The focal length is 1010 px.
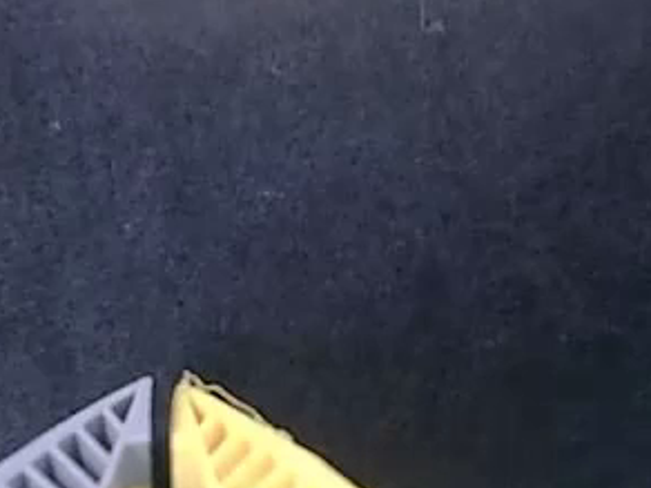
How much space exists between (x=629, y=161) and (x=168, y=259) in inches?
2.43

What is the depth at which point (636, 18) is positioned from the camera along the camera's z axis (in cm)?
13.8

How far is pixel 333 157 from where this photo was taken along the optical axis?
13.7 cm

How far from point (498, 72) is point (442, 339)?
3.6 centimetres

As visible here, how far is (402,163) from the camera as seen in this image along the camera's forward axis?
0.450 ft

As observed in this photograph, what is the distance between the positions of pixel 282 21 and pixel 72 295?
4.7cm

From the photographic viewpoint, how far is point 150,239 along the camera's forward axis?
13.7 cm

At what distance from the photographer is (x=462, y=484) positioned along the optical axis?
0.440ft

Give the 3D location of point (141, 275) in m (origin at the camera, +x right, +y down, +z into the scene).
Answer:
(-0.025, 0.004, 0.136)

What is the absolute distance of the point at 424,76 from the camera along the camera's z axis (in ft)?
0.45

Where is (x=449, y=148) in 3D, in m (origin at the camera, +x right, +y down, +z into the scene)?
(0.016, -0.013, 0.137)

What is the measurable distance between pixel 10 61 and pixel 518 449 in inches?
3.40

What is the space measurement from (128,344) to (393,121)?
0.153 ft

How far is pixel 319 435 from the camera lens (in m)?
0.14

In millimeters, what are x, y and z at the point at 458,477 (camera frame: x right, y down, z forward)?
(17, 30, 134)

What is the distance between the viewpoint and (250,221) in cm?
13.7

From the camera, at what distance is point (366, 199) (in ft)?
0.45

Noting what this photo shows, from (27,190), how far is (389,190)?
5.0 cm
